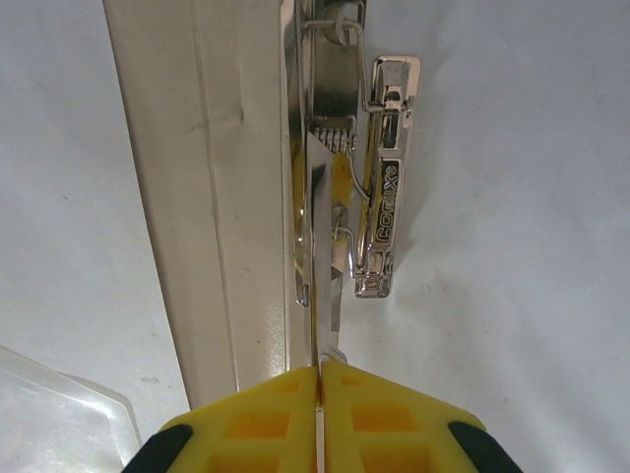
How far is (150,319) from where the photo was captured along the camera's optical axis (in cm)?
12.9

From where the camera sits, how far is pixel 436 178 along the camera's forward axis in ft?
0.336

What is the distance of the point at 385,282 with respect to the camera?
11.6cm

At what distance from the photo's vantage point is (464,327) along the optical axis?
4.99 inches

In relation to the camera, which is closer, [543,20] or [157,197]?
[543,20]

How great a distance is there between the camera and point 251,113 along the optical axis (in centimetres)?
9.5

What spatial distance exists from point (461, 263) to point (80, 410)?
157 mm

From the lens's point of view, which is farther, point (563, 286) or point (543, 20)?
point (563, 286)

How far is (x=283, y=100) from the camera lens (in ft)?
0.306

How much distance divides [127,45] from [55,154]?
0.119 feet

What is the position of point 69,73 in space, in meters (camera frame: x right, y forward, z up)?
(-0.059, 0.091, 0.039)

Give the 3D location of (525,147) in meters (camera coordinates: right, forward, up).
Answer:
(0.053, 0.097, 0.023)

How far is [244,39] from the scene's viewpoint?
0.286ft

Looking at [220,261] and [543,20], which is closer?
[543,20]

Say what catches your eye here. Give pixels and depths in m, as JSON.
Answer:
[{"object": "metal clip", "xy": [384, 177], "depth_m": 0.098}, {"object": "folder", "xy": [197, 197], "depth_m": 0.106}]

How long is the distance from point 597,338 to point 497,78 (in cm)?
9.6

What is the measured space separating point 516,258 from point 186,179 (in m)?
0.097

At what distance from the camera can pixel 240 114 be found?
9.5 cm
